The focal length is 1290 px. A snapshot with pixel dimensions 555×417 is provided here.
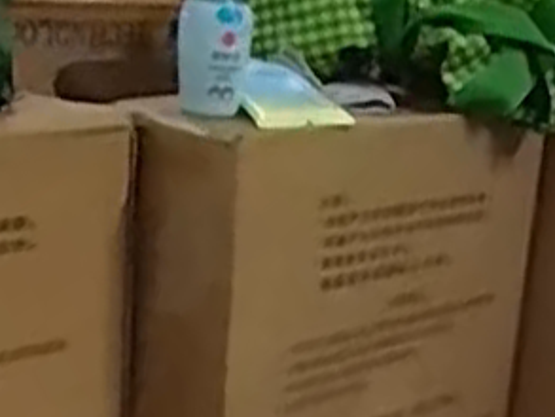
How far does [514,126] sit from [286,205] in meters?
0.20

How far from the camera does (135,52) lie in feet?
3.08

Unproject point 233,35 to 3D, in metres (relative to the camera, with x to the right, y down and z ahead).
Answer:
(-0.024, -0.094, 0.696)

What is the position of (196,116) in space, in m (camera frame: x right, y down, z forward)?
(-0.044, -0.050, 0.701)

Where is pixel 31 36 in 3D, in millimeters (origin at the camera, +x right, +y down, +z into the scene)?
(-165, -115, 862)

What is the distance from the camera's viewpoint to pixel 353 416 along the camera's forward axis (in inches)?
30.07

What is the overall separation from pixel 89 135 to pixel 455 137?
232 millimetres

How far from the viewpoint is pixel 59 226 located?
0.65 m

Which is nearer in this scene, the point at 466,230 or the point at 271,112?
the point at 271,112

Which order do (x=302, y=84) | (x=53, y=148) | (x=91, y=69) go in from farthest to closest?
(x=91, y=69) → (x=302, y=84) → (x=53, y=148)

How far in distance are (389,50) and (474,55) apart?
0.07m

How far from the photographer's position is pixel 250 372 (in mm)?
687

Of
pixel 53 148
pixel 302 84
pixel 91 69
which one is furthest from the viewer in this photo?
pixel 91 69

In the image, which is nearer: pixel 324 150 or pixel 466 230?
pixel 324 150

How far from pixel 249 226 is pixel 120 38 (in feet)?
1.00

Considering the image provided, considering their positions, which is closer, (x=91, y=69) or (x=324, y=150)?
(x=324, y=150)

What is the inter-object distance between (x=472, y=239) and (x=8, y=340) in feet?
1.00

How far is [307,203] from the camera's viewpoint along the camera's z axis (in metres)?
0.68

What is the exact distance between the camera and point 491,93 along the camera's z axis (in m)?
0.78

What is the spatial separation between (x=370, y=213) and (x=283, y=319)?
0.08m

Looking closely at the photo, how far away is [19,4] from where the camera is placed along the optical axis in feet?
2.79

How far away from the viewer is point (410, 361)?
2.601 feet

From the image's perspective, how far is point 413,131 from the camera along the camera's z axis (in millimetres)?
740
